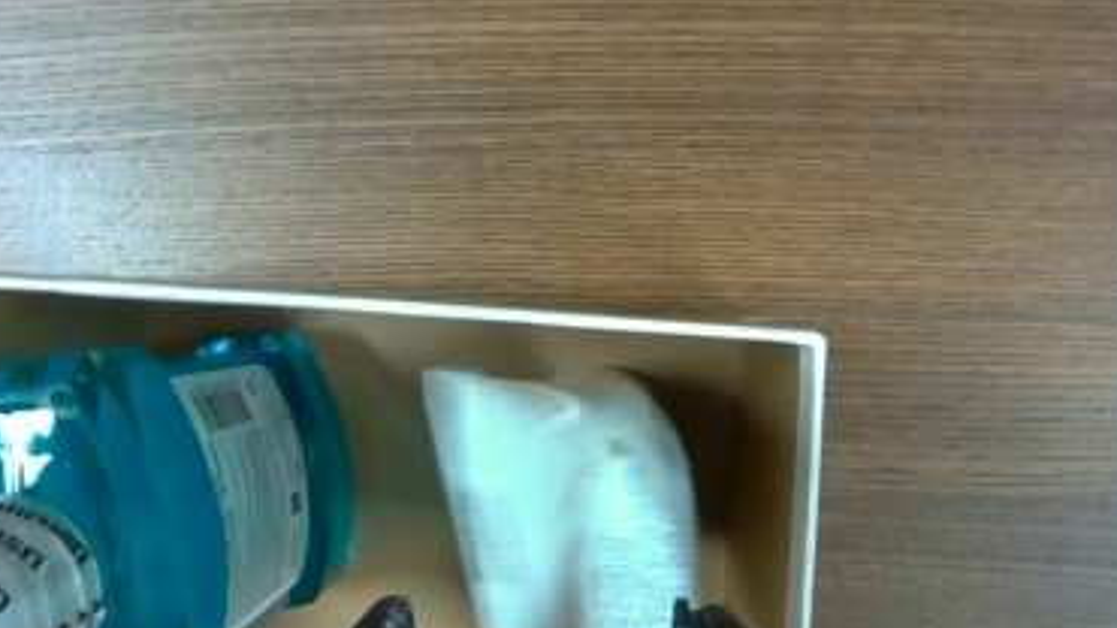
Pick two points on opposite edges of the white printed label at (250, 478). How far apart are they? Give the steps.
True size: about 5.4 cm
Opposite edges: (226, 368), (277, 601)
Size in the image = sqrt((277 - 226)^2 + (601 - 368)^2) = 239 px
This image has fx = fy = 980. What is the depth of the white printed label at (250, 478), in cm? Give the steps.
Depth = focal length * true size / size in the image = 980 * 5.4 / 239 = 22.1 cm
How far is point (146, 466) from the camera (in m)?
0.174
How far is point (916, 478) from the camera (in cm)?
29.2
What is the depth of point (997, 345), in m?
0.292
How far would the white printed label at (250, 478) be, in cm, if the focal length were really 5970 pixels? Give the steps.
Depth = focal length * true size / size in the image = 5970 * 5.4 / 239 = 134.9 cm
